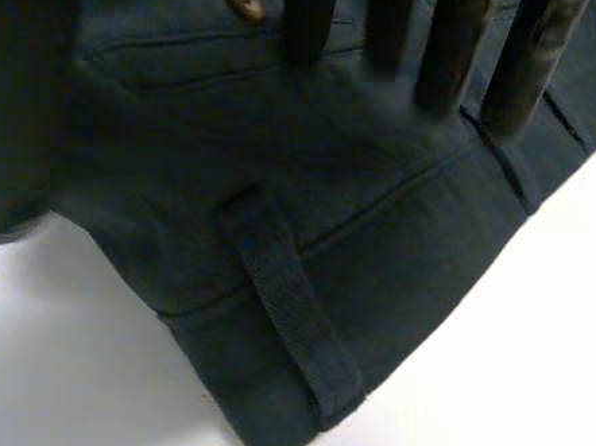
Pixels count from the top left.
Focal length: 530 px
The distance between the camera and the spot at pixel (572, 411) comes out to one hundred seventy-nine millimetres.
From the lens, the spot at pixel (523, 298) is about one hundred ninety-six millimetres away.
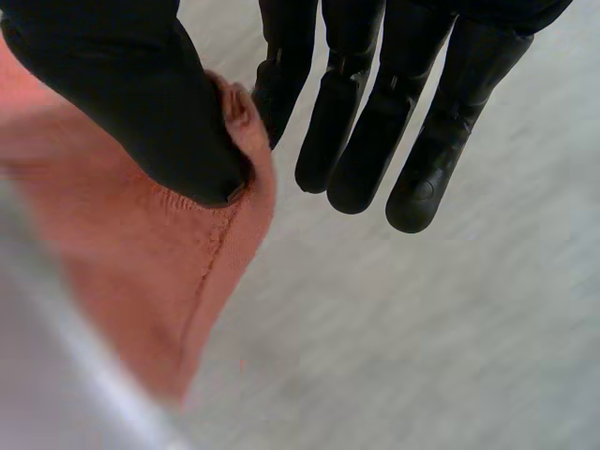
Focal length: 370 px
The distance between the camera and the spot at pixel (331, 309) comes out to four hundred seventy millimetres.
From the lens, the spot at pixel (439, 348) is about four hundred fifty-three millimetres away.
